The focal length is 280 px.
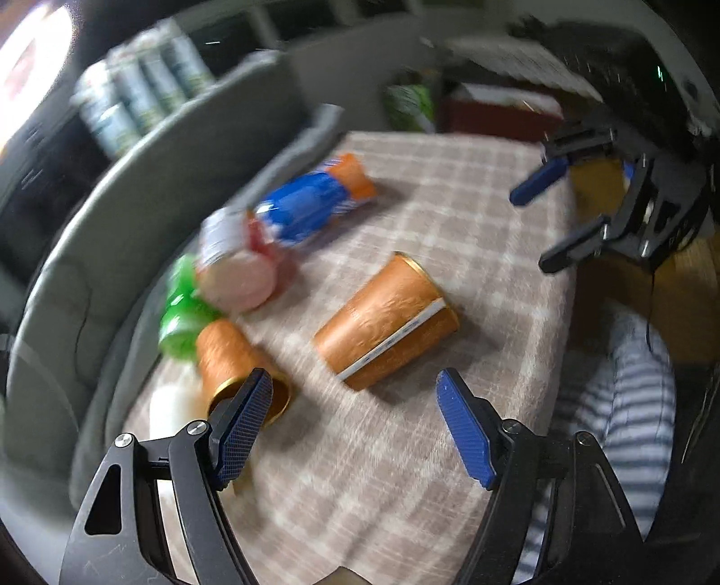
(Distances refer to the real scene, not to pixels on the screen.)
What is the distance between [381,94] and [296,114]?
31.9 centimetres

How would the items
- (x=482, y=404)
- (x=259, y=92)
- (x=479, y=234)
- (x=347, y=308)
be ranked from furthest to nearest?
(x=259, y=92), (x=479, y=234), (x=347, y=308), (x=482, y=404)

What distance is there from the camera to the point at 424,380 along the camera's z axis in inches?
7.90

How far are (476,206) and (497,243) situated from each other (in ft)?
0.19

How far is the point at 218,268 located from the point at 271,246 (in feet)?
0.20

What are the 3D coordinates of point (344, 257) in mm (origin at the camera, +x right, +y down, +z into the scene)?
(-11, -45, 291)

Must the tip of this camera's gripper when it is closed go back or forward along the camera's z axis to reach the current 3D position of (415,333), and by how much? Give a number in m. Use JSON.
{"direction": "forward", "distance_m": 0.038}

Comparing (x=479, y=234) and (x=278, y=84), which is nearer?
(x=479, y=234)

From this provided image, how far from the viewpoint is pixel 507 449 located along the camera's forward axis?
65mm

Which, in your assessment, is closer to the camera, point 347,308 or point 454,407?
point 454,407

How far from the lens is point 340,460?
186 mm

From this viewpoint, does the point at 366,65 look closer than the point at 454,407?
No

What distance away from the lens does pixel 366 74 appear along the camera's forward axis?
19.91 inches

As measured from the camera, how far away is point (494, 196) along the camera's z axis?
0.27 metres

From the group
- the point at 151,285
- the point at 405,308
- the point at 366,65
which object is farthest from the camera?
the point at 366,65

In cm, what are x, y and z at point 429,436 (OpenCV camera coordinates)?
(5.3, 9.8, 17.8)

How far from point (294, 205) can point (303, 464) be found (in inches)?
9.66

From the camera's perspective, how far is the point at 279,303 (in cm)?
28.6

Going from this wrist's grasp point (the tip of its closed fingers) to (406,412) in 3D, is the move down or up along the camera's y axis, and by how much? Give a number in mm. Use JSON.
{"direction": "down", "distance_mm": 49}

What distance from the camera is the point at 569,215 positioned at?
0.23 metres

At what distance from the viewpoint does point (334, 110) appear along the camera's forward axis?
0.40 metres

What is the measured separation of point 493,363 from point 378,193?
243mm

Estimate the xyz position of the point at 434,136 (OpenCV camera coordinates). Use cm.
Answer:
(12.1, -25.3, 36.3)

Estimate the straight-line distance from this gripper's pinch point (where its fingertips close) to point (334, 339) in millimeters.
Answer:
51

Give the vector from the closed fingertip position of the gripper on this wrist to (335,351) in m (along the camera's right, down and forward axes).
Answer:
(-0.013, -0.002, 0.046)

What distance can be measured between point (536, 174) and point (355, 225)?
20.3 cm
